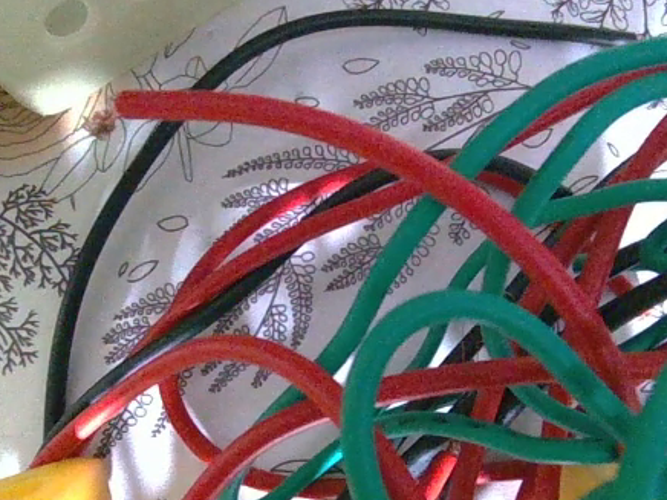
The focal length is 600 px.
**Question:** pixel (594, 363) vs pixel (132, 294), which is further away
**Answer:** pixel (132, 294)

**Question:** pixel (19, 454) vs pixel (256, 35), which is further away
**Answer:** pixel (256, 35)

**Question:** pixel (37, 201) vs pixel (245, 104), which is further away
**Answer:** pixel (37, 201)

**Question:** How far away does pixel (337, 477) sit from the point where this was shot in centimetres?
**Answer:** 9.5cm

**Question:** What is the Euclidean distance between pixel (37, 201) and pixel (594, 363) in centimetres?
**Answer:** 9.7cm

